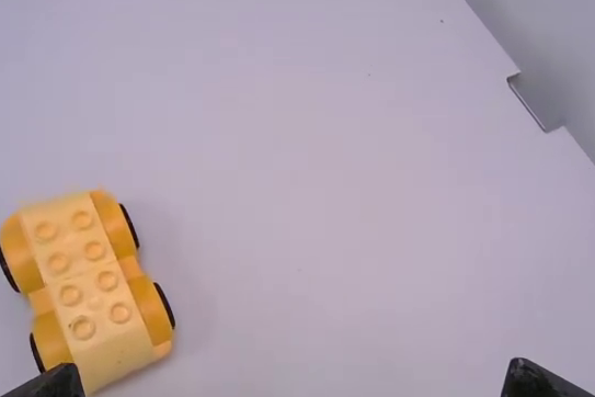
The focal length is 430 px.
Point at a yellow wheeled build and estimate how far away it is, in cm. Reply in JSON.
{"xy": [67, 249], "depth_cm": 19.0}
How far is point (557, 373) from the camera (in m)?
0.291
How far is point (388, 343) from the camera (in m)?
0.262
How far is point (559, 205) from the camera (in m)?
0.358
